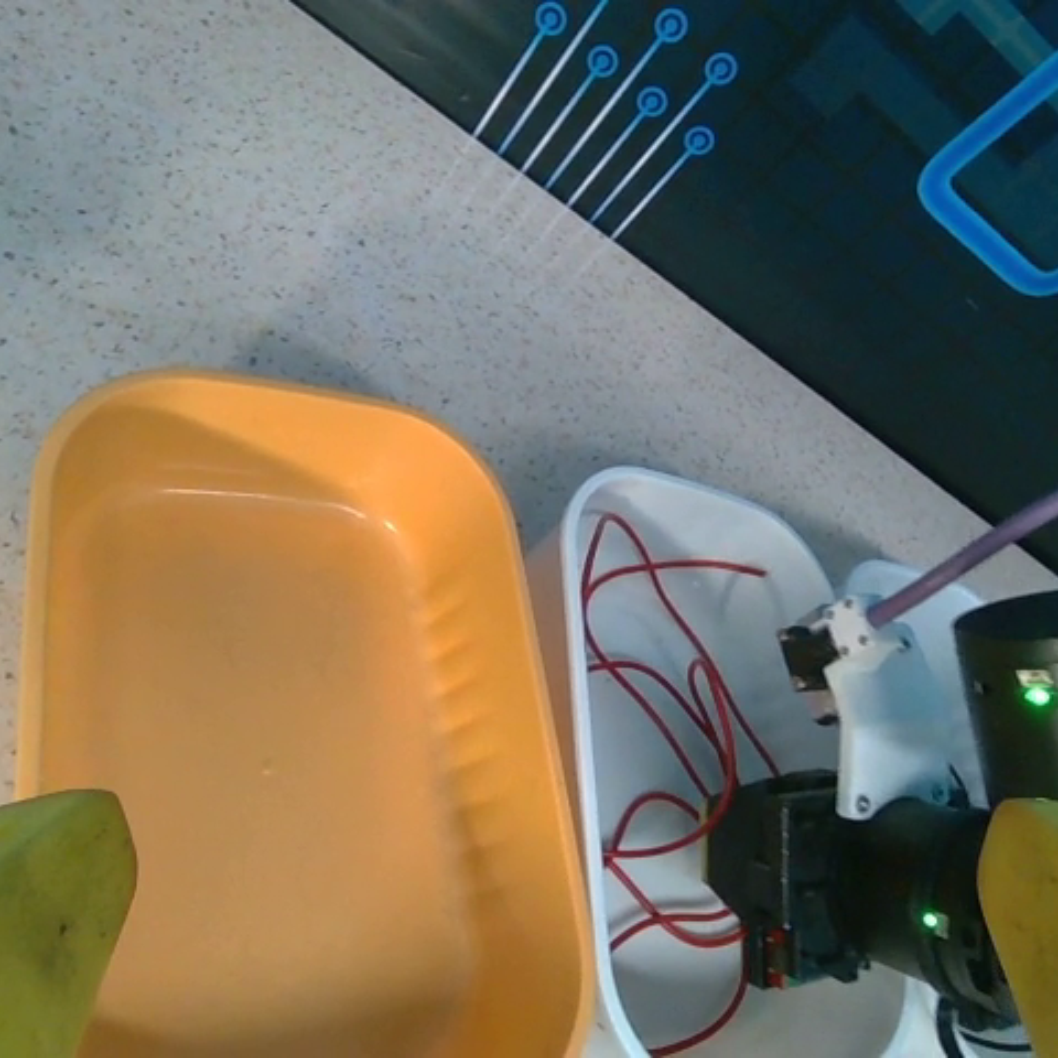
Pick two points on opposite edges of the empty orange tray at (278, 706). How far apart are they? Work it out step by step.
Actual span ≈ 16.2 cm
Edge pixels: (18, 715), (549, 715)
Span in the image = 549 − 18 = 531 px
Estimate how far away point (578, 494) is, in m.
0.360
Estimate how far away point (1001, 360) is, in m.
0.587
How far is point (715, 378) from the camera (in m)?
0.568
